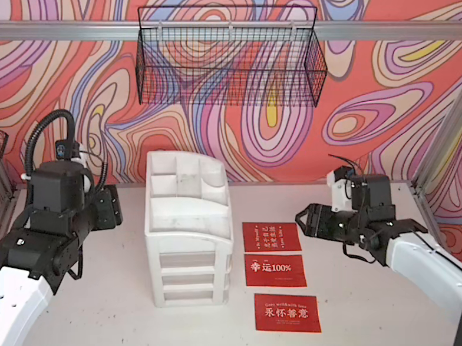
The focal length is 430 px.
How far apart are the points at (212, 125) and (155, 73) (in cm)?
20.0
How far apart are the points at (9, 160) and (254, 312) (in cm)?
78.1
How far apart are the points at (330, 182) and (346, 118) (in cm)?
33.8
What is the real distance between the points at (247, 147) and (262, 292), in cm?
40.8
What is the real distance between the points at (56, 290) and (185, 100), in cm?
68.4
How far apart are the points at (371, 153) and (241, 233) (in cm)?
43.9
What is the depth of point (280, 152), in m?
1.200
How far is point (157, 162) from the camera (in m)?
0.933
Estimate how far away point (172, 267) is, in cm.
87.5
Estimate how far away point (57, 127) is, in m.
1.116
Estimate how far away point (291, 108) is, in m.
1.098
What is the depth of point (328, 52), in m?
0.980
